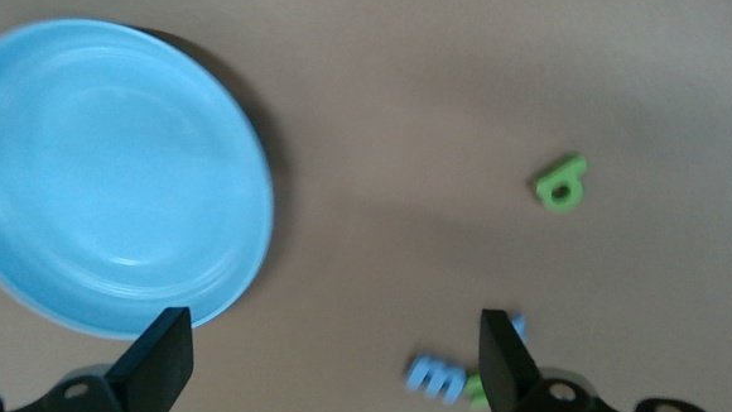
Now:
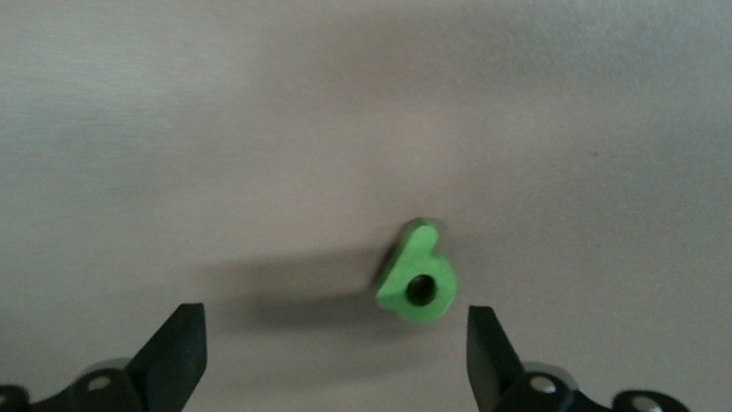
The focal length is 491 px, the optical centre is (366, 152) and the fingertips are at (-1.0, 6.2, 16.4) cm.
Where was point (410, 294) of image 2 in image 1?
[553, 196]
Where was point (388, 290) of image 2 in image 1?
[541, 189]
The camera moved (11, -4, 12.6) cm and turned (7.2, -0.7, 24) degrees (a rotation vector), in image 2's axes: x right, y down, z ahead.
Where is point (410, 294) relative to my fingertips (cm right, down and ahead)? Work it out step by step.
Match in image 1: (553, 196)
Lens distortion: small
With the camera's turn undone = (553, 196) rotated by (-7.2, 0.7, -24) degrees = (576, 175)
Disparity in x = 576 − 410 = 166 px
Pixels from centre = 576 − 366 = 210 px
Depth = (focal length × move right − pixels from centre × move ahead) / disparity = (491 × 11 − 210 × 12.6) / 166 = (5401 − 2646) / 166 = 2755 / 166 = 16.6 cm
Right of the camera = (x − centre x) × depth / focal length = (410 − 366) × 16.6 / 491 = 1.5 cm
Down from the camera = (y − centre y) × depth / focal length = (294 − 152) × 16.6 / 491 = 4.8 cm
From the fingertips = (right, down, depth) − fingertips = (1.5, 4.8, 16.6) − (-1.0, 6.2, 16.4) = (2.5, -1.4, 0.2) cm
Would the fingertips close on that exact spot? maybe
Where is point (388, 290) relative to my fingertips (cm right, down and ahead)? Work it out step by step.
Match in image 1: (541, 189)
Lens distortion: small
With the camera's turn undone = (541, 189) rotated by (-7.2, 0.7, -24) degrees = (562, 173)
Disparity in x = 562 − 388 = 174 px
Pixels from centre = 562 − 366 = 196 px
Depth = (focal length × move right − pixels from centre × move ahead) / disparity = (491 × 11 − 196 × 12.6) / 174 = (5401 − 2469.6) / 174 = 2931.4 / 174 = 16.8 cm
Right of the camera = (x − centre x) × depth / focal length = (388 − 366) × 16.8 / 491 = 0.8 cm
Down from the camera = (y − centre y) × depth / focal length = (290 − 152) × 16.8 / 491 = 4.7 cm
From the fingertips = (right, down, depth) − fingertips = (0.8, 4.7, 16.8) − (-1.0, 6.2, 16.4) = (1.8, -1.5, 0.4) cm
Would the fingertips close on that exact spot? maybe
